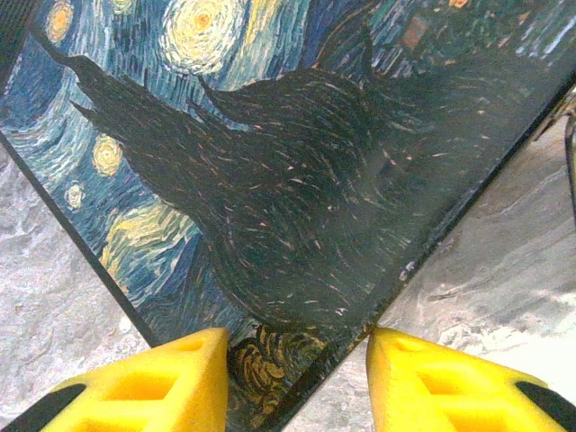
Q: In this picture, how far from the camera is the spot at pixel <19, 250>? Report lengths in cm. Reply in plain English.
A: In camera coordinates, the spot at pixel <19, 250> has a depth of 29.1cm.
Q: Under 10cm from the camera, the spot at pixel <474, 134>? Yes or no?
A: yes
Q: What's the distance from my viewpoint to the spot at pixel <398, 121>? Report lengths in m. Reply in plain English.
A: The depth of the spot at pixel <398, 121> is 0.078m.
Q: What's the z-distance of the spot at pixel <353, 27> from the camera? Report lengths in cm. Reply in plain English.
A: Along the camera's viewing axis, the spot at pixel <353, 27> is 8.4cm out.
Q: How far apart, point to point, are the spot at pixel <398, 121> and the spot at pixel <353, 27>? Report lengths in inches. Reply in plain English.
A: Straight-line distance, the spot at pixel <398, 121> to the spot at pixel <353, 27>: 1.0in.
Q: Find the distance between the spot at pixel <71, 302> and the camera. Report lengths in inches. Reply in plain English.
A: Seen from the camera, the spot at pixel <71, 302> lies at a depth of 10.1in.
